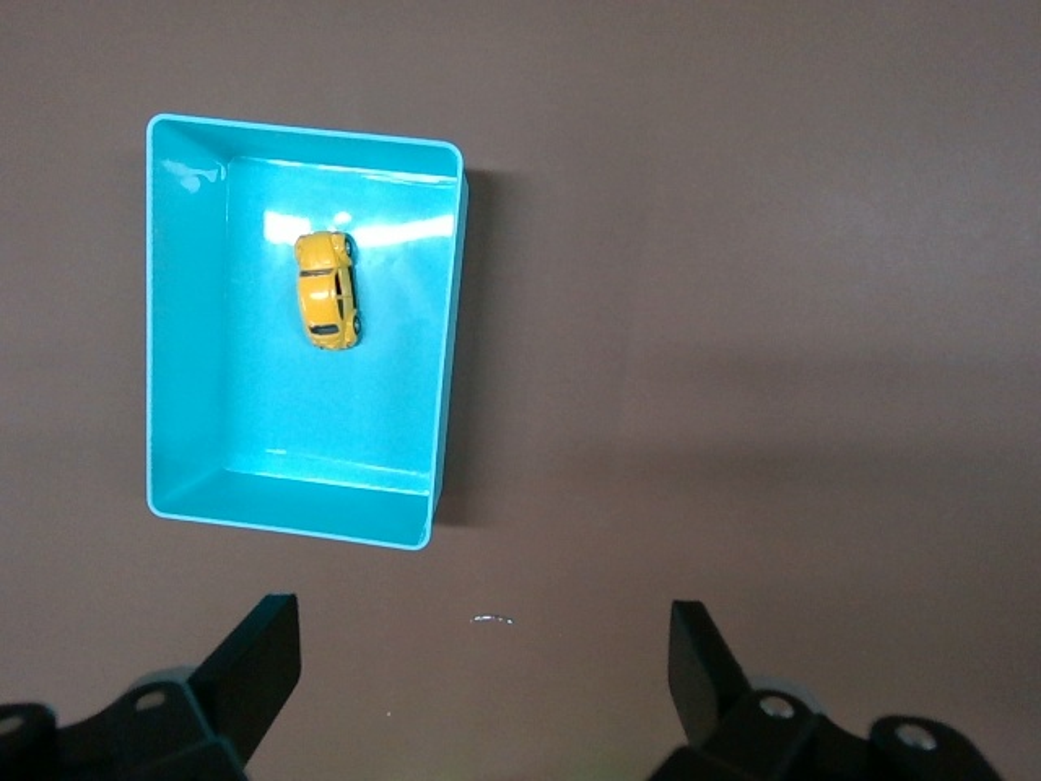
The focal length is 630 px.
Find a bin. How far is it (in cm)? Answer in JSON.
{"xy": [448, 326], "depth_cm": 50.0}
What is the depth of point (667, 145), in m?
0.55
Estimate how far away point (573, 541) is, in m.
0.62
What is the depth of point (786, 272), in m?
0.56
